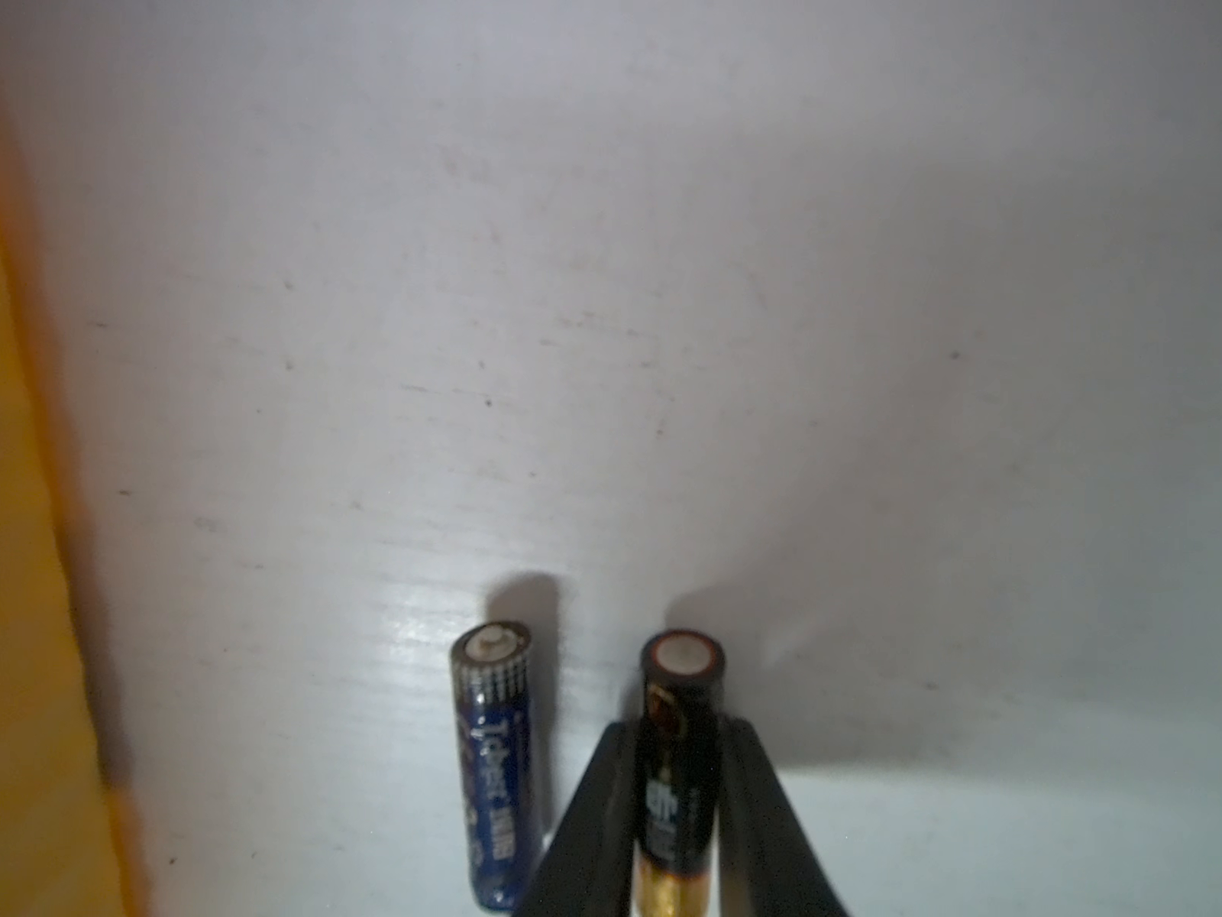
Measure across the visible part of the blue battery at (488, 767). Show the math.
Physical size ≈ 1.1 cm
Opposite edges: (460, 769), (531, 765)
Size in pixels = √((531 - 460)² + (769 - 765)²) = 71 px
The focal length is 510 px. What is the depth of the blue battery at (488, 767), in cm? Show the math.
Distance from the camera = focal length × physical size / size in pixels = 510 × 1.1 / 71 = 7.9 cm
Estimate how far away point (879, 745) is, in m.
0.093
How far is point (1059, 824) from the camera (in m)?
0.095
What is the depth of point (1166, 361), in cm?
7.4
